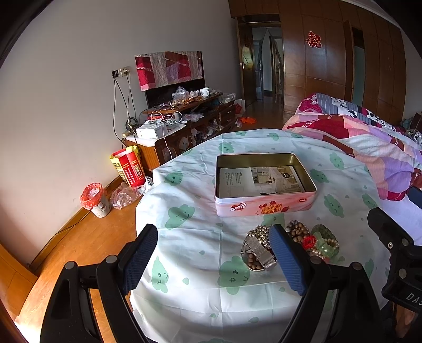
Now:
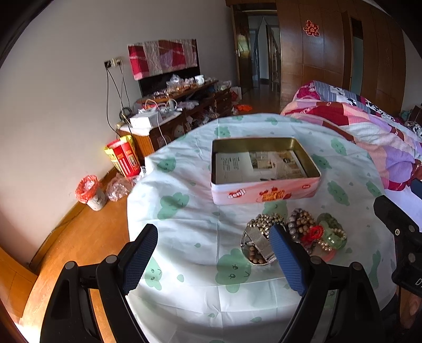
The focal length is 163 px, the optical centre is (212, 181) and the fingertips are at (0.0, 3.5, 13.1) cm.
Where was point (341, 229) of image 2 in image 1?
[335, 239]
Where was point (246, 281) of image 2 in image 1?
[245, 284]
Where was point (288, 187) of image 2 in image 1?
[286, 200]
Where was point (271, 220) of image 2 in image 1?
[268, 230]
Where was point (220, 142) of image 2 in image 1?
[224, 158]
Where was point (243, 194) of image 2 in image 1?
[244, 207]
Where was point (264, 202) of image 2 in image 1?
[264, 214]
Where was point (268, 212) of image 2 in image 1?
[267, 223]
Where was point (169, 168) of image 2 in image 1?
[176, 181]
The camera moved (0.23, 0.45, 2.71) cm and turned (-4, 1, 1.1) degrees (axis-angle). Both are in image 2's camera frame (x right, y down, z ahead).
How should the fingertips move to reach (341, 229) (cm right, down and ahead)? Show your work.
Same point in image 1: (335, 239)
Lens distortion: too large to triangulate
Depth by eye ~ 19.5 cm
Right of the camera ~ 21.2 cm
Down from the camera ~ 7.8 cm
From the fingertips = (right, down, depth) - fingertips = (21.2, 7.8, 19.5) - (0.0, 3.5, 13.1) = (21.2, 4.3, 6.4) cm
Between the fingers? no
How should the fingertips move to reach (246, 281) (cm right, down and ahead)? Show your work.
Same point in image 1: (245, 284)
Lens distortion: too large to triangulate
Depth by eye ~ 16.4 cm
Right of the camera ~ 4.1 cm
Down from the camera ~ 11.8 cm
From the fingertips = (right, down, depth) - fingertips = (4.1, 11.8, 16.4) - (0.0, 3.5, 13.1) = (4.1, 8.3, 3.3) cm
Between the fingers? no
